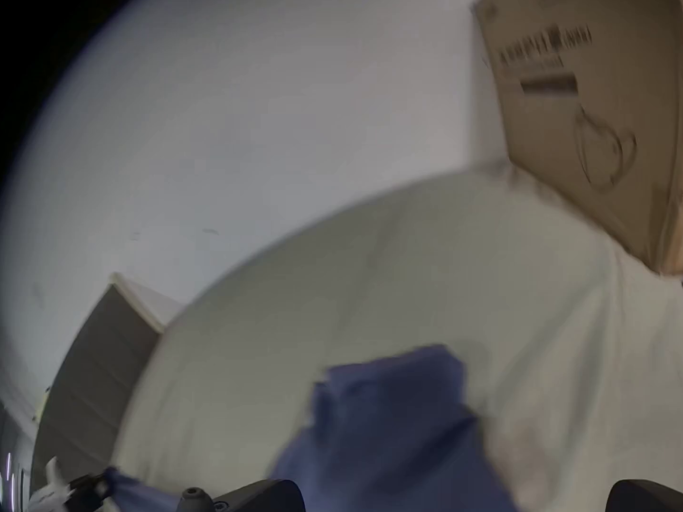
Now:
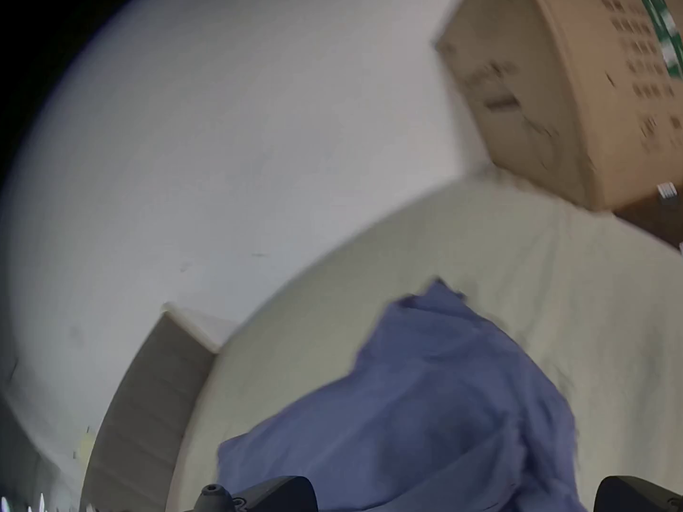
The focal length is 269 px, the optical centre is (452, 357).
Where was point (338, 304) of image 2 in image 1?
[261, 333]
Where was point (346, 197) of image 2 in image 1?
[316, 172]
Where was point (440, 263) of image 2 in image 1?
[400, 309]
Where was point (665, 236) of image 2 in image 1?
out of view
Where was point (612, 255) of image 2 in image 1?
out of view
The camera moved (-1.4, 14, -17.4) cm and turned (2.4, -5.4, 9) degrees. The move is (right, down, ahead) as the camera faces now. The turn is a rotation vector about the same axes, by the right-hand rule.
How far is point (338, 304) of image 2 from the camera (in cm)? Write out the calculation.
Match in image 1: (261, 333)
Lens distortion: too large to triangulate
Estimated depth ≈ 55.5 cm
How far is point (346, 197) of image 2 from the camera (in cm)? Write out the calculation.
Match in image 1: (316, 172)
Lens distortion: too large to triangulate
Estimated depth ≈ 78.9 cm
